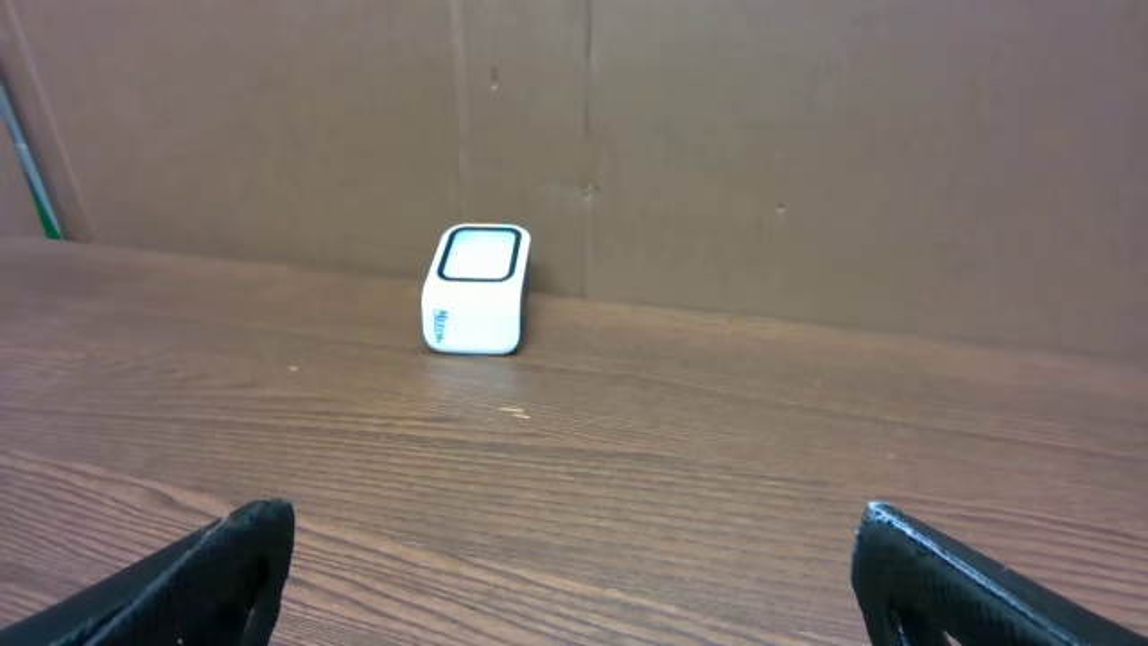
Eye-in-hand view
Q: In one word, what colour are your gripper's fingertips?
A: Black
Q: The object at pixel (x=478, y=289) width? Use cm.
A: approximately 9.3 centimetres
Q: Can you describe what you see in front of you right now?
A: A small white device with a dark-bordered square on its sloping face sits on a wood-grain surface. Behind it is a plain brown panel that looks like cardboard, with a few creases and marks. The two dark tips of my gripper show at the bottom corners, with nothing between them.
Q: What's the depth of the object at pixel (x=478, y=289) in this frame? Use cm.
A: approximately 52.3 centimetres
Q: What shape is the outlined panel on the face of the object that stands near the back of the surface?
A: A square with rounded corners
